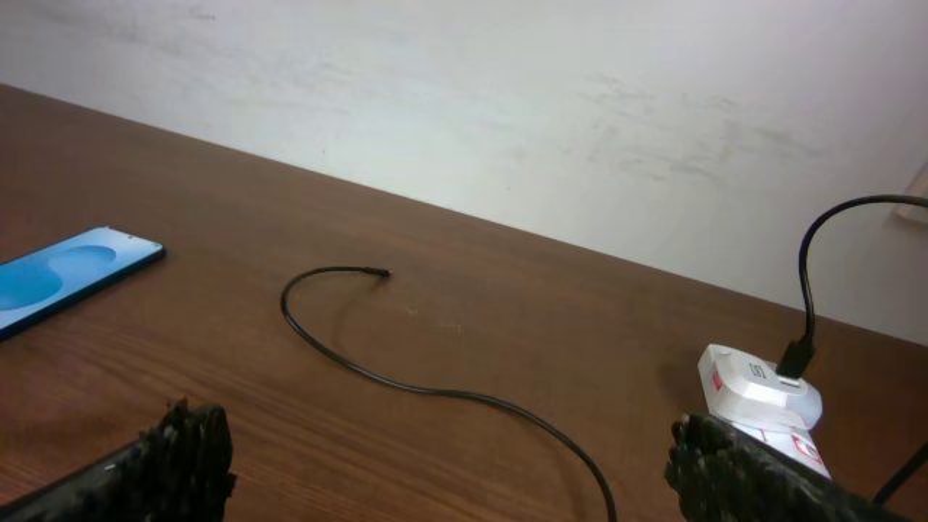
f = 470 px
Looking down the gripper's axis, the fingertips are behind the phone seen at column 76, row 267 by 26.9 cm.
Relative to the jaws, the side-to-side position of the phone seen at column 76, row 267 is 31.5 cm left.
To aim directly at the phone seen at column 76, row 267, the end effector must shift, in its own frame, down.
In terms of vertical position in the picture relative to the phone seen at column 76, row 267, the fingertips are further down.
